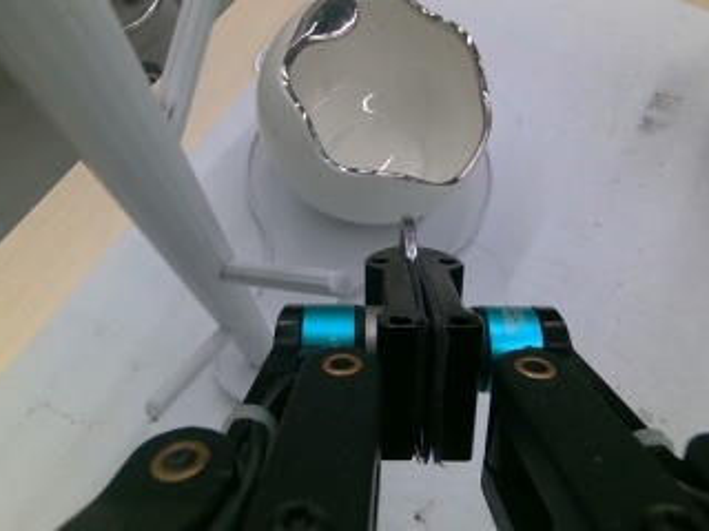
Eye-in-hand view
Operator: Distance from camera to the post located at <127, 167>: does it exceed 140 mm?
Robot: no
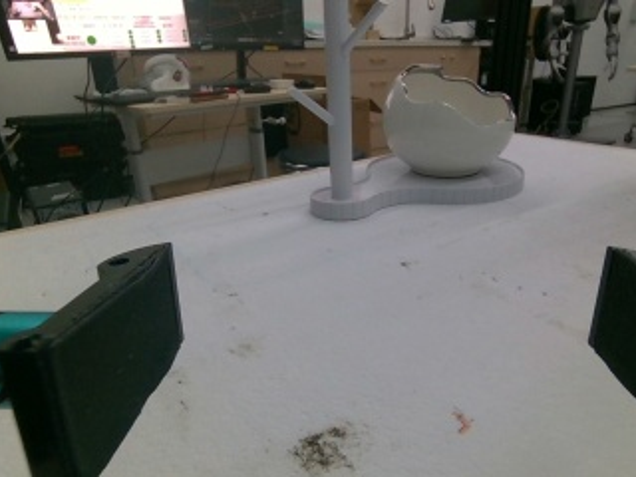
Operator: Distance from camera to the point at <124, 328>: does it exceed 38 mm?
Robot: yes
